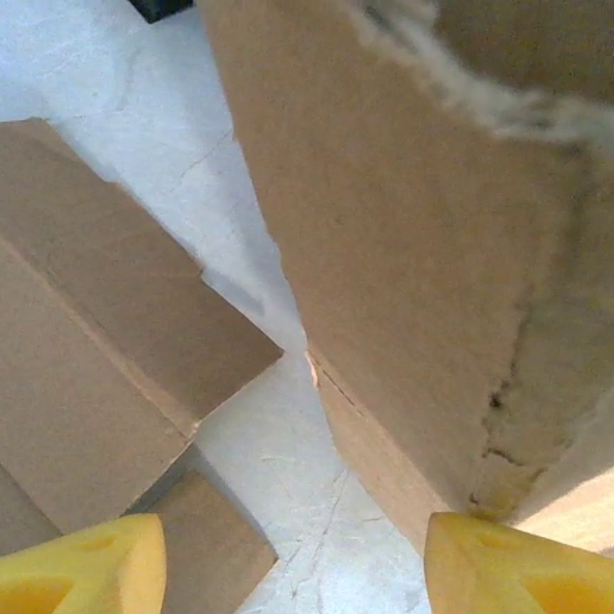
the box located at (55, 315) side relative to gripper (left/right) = left
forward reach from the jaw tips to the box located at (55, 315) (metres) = 0.11
